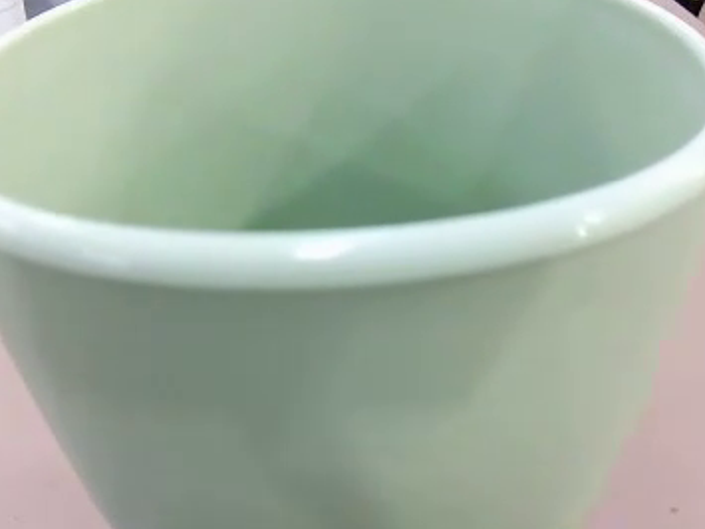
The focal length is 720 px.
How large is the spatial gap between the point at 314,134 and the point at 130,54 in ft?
0.110

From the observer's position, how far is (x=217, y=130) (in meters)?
0.112

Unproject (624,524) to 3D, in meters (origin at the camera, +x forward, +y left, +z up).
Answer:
(0.200, -0.084, -0.078)

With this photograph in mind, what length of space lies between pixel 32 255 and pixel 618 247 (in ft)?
0.141

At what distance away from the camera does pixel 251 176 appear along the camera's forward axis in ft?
0.387

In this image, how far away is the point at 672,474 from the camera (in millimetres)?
214

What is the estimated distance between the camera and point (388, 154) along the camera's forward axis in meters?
0.119

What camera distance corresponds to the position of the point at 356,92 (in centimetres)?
11.4

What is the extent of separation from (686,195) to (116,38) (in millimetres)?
78

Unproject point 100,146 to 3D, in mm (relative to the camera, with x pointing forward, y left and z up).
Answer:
(98, 36, 17)

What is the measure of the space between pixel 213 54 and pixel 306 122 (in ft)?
0.063

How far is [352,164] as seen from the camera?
0.394ft

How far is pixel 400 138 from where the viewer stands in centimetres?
11.7

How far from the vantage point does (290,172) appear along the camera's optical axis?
120mm

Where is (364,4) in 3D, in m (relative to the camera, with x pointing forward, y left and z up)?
(0.106, -0.002, 0.040)

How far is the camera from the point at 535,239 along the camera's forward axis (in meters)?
0.049
